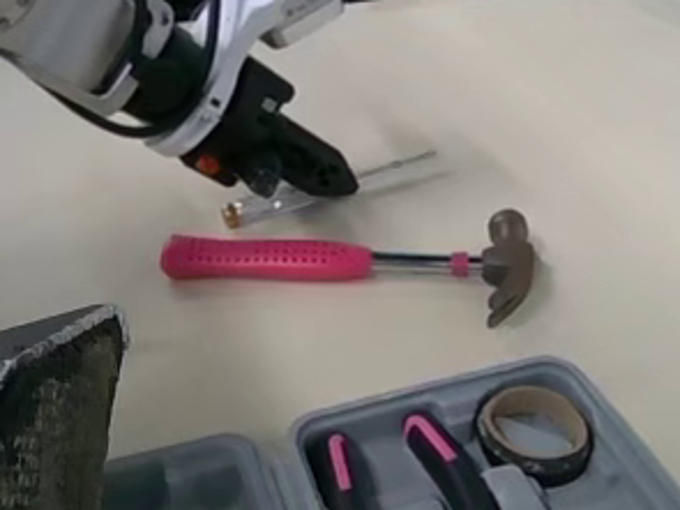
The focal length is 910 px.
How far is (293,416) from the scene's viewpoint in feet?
1.14

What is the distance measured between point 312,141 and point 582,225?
0.14m

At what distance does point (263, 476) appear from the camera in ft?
1.00

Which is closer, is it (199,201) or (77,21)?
(77,21)

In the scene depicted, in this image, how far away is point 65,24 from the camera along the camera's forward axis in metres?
0.37

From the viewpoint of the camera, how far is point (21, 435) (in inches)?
2.85

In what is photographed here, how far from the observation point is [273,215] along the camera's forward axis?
0.47 meters

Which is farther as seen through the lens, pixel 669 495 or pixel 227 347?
pixel 227 347

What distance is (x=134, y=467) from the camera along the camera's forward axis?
0.31 meters

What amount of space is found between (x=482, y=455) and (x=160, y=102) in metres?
0.21

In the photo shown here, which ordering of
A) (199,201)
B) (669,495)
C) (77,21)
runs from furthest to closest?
(199,201) > (77,21) > (669,495)

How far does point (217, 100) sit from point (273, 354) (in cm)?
11.8

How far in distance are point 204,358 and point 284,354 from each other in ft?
0.11

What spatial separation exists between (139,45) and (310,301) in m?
0.14

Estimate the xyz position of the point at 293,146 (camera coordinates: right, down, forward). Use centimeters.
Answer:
(-2.3, -5.4, 44.3)

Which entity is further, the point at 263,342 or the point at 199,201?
the point at 199,201

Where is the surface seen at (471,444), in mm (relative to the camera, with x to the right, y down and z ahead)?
(48, 69, 326)

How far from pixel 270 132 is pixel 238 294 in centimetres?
8.0

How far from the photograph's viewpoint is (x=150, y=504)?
0.30 meters

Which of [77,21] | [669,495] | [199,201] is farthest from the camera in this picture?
[199,201]

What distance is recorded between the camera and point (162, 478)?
0.31m

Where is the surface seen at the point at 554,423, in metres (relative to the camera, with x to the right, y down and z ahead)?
(0.078, 0.061, 0.323)

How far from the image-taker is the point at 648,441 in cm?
32.7
